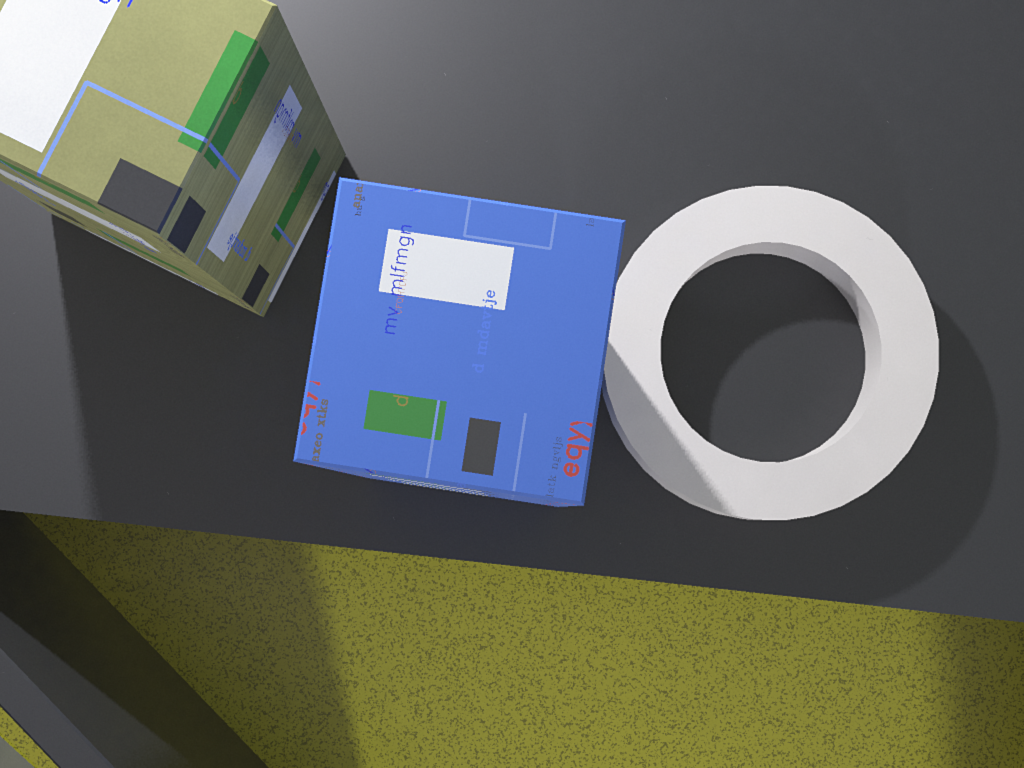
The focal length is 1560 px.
camera distance: the box @ x=460, y=343 less than the spot at x=16, y=423? True or false?
True
Where along the depth axis is the spot at x=91, y=594, counting from the camera (meters)?
Around 0.708 m.
Which one is less deep in the scene, the spot at x=829, y=671 or the spot at x=843, y=56?
That would be the spot at x=843, y=56.
